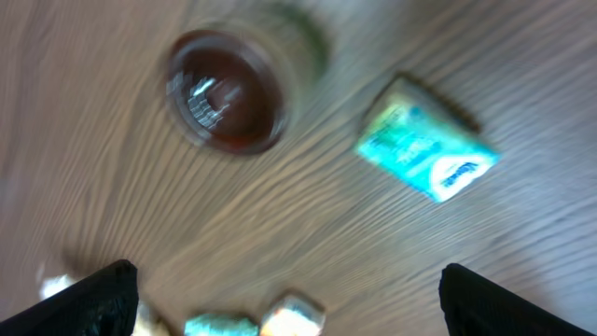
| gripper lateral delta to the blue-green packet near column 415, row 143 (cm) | 7.2 right |
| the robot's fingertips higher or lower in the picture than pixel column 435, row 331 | higher |
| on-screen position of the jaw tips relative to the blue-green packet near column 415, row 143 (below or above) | below |
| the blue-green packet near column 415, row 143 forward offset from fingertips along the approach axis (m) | 0.100 |
